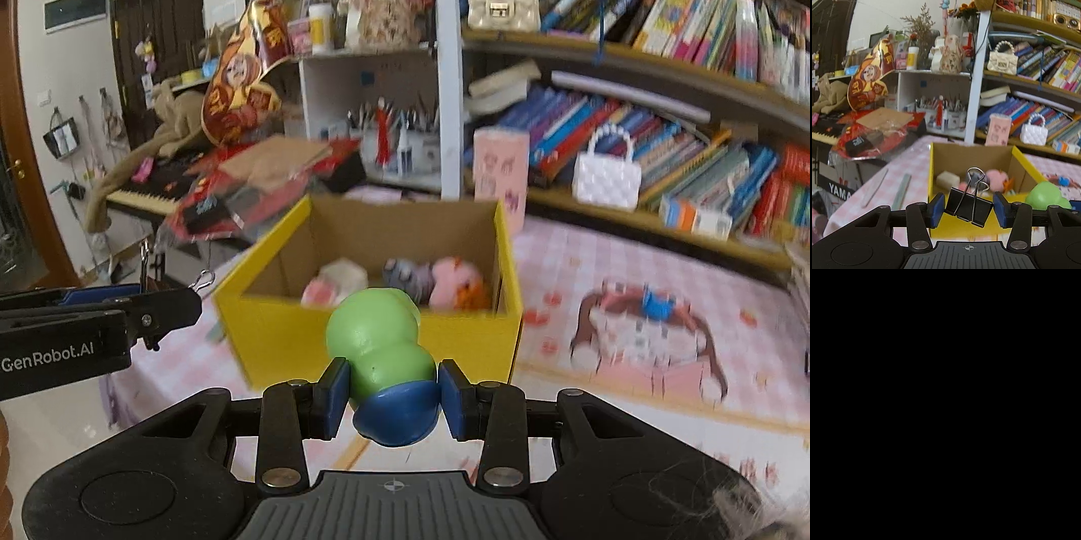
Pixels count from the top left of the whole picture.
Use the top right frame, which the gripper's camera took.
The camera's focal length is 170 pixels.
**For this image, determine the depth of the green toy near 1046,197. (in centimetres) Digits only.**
19.2

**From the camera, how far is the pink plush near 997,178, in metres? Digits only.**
0.448

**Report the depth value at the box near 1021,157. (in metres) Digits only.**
0.430

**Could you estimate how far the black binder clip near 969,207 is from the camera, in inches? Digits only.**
5.6

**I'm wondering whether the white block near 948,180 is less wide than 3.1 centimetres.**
no

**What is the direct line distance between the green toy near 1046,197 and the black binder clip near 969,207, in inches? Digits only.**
4.3

